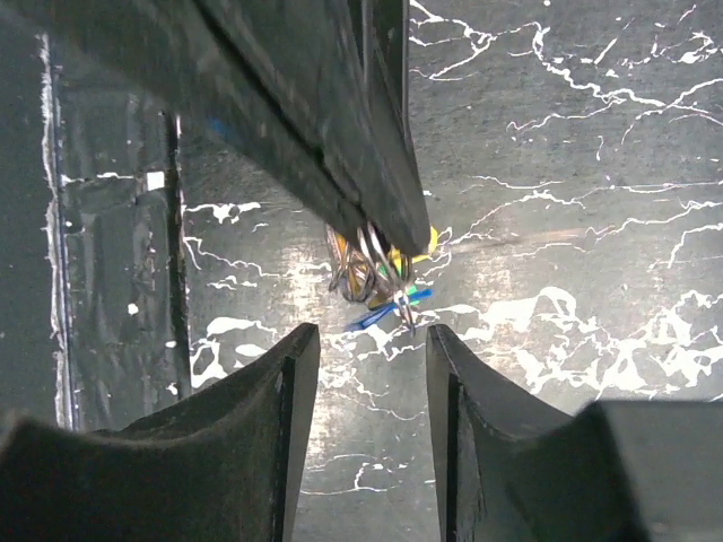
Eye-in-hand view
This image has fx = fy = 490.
Behind point (453, 401), at a greater camera distance, sits point (122, 164), by 7.8 inches.
The estimated depth of point (375, 55) from the camera is 3.5 inches.
Weighing point (664, 193) against point (319, 78) for camera distance, the nearer is point (319, 78).
The camera sees point (604, 40) at a depth of 10.0 inches.
Along the camera's viewing axis, point (170, 373) is 11.3 inches out.
The segment joining point (375, 55) and point (604, 40) has a length of 8.9 inches.
